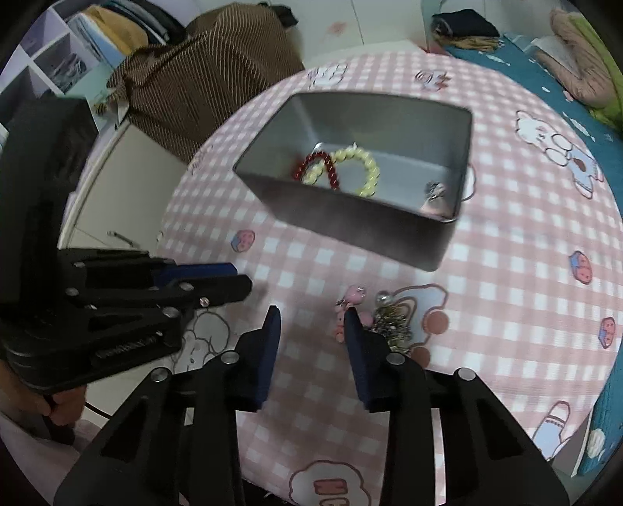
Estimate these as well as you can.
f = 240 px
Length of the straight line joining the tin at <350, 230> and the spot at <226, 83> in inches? About 25.7 inches
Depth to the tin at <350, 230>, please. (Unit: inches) About 5.9 inches
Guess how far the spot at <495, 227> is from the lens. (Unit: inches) About 5.5 inches
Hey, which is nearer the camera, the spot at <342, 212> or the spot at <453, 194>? The spot at <342, 212>
